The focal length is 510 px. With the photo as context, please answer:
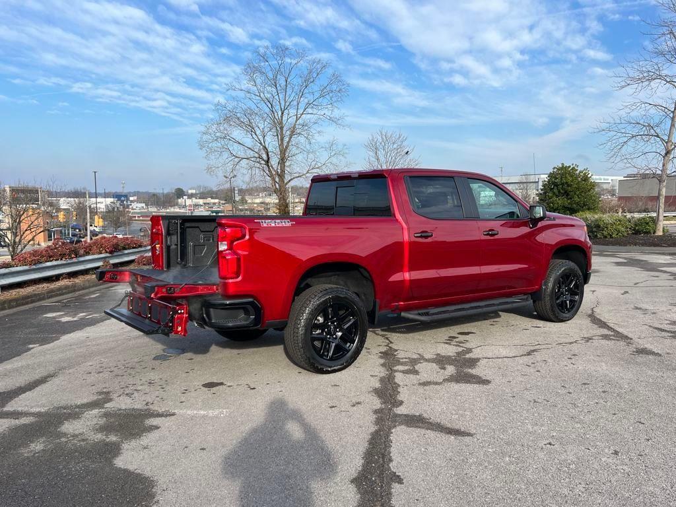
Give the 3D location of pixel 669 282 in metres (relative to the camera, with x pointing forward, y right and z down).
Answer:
(9.96, 6.50, 0.58)

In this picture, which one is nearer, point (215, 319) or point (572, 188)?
point (215, 319)

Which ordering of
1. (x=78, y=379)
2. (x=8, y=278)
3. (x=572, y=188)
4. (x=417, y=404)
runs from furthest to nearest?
(x=572, y=188) > (x=8, y=278) > (x=78, y=379) > (x=417, y=404)

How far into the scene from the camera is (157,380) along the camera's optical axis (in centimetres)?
476

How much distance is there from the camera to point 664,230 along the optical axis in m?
20.4

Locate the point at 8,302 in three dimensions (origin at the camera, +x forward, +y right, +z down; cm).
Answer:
(886, -576, 85)

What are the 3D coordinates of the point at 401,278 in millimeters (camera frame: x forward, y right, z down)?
(5270, 662, 257)

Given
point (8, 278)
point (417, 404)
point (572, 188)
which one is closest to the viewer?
point (417, 404)

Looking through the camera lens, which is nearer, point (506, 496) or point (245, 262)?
point (506, 496)

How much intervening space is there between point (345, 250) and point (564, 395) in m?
2.25

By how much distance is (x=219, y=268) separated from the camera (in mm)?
4312

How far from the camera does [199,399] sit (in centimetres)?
427

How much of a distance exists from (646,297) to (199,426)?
25.8 feet

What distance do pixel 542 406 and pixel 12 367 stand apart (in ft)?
17.0

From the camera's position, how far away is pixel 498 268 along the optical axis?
237 inches

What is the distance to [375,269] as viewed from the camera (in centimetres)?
507

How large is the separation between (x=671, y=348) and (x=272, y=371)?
4.27 m

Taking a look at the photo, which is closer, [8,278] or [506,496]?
[506,496]

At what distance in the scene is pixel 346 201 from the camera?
6059mm

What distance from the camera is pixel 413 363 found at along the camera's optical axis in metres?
5.13

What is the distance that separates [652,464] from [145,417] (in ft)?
11.4

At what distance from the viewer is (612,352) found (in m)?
5.38

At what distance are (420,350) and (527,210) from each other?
90.9 inches
